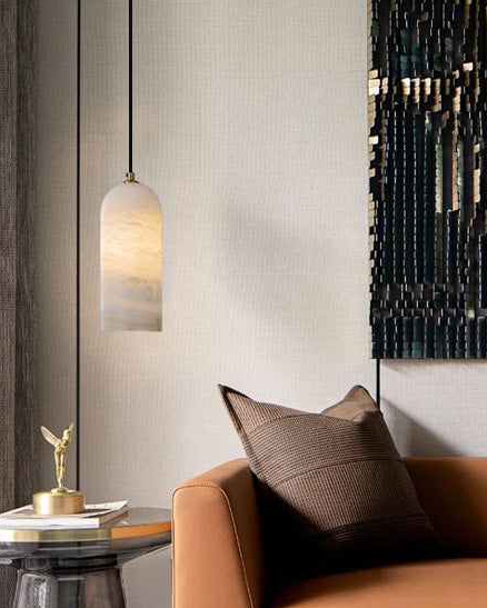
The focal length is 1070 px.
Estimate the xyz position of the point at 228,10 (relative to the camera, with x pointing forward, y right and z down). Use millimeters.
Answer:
(3067, -45, -857)

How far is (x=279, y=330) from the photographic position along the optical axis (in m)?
3.08

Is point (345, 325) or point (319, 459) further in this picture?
point (345, 325)

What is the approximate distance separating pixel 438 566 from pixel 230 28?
5.22 feet

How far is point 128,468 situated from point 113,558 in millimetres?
607

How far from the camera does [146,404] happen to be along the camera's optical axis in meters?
3.11

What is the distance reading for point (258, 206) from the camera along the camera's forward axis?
3.08 meters

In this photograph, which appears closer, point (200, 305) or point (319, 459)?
point (319, 459)

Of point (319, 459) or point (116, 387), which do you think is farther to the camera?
point (116, 387)

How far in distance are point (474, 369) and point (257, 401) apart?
0.63m

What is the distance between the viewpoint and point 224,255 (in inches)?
121

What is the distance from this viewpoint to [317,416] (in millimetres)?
2687

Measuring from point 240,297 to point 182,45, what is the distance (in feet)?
2.48

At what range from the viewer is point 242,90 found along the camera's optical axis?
121 inches

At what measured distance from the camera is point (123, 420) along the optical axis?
311 cm

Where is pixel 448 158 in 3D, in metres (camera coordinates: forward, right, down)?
(3.02, 0.59, -0.42)

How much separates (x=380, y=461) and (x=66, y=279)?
1079mm

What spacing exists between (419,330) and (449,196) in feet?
1.29

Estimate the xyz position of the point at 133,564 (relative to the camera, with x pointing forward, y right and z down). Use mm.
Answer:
(3111, -309, 734)

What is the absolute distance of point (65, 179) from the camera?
311 centimetres

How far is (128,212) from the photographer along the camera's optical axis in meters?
2.69
